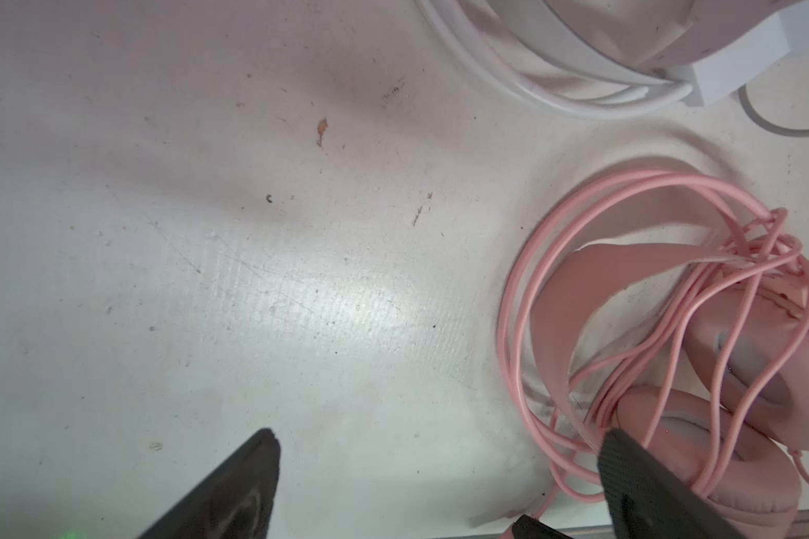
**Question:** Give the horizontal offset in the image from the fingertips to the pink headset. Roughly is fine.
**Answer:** Probably 191 mm right.

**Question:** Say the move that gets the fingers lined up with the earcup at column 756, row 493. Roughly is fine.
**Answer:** Translate 176 mm right and 109 mm down.

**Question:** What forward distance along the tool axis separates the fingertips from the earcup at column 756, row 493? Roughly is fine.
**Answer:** 52 mm from the fingertips.

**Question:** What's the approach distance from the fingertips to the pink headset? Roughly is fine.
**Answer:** Close to 77 mm.

